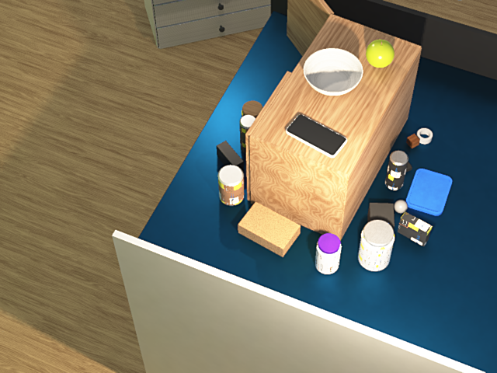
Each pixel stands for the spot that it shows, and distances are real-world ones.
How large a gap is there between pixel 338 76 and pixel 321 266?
0.54 metres

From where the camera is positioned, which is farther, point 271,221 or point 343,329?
point 271,221

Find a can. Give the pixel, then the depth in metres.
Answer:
(231, 185), 2.728 metres

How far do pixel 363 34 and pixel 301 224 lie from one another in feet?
1.91

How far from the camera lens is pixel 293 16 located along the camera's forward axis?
308.3 centimetres

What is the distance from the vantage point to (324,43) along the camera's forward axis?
274.5 centimetres

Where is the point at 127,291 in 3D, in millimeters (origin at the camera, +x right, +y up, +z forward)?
(-361, -312, 2842)

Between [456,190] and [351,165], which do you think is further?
[456,190]

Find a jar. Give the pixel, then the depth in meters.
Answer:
(328, 253), 2.588 meters

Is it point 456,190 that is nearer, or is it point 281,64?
point 456,190

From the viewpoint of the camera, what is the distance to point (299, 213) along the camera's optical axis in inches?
107.46

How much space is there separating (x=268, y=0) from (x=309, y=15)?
4.750 feet

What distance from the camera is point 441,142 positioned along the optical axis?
9.645 ft

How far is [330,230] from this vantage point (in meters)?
2.72

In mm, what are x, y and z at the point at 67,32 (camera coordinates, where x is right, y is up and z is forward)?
(-856, 731, 4505)

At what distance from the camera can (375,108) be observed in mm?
2605

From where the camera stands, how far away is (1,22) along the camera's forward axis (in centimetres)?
454.6

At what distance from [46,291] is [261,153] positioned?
1.48 meters

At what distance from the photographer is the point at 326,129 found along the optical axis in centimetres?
255.5
